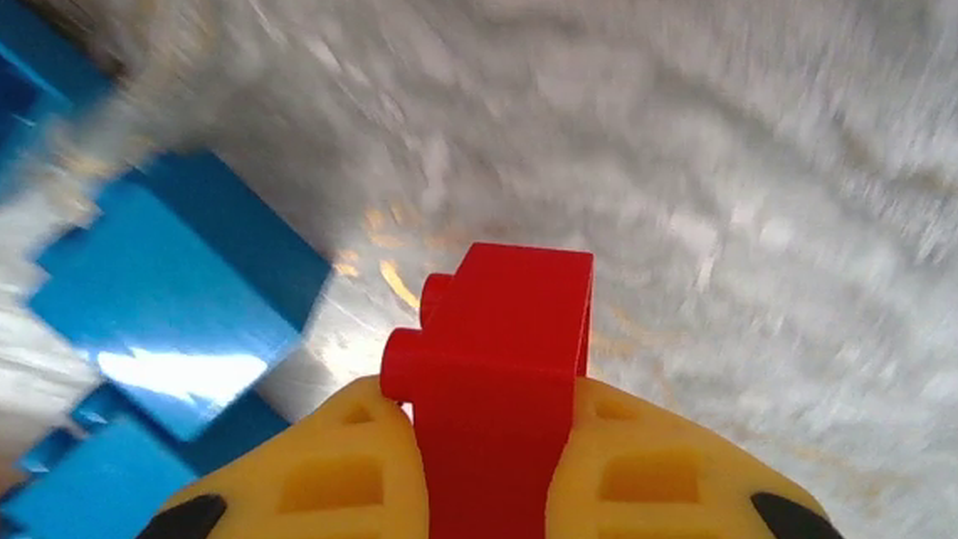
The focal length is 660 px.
Q: If the arm adds an item to the right end of the row formed by the blue brick at column 185, row 294 and the red lego at column 488, row 373, which one does it go next to, the blue brick at column 185, row 294 or the red lego at column 488, row 373?
A: The red lego.
Q: With two side-by-side cameras at this spot, which would have the smaller pixel offset between views: the blue brick at column 185, row 294 or the red lego at column 488, row 373?
A: The blue brick.
Q: Listing them right to left as the camera sees them, which should I name first, the red lego at column 488, row 373 or the blue brick at column 185, row 294?
A: The red lego.
Q: Stretching a string straight from the camera to each, which of the red lego at column 488, row 373 or the blue brick at column 185, row 294 needs more string?
A: The blue brick.
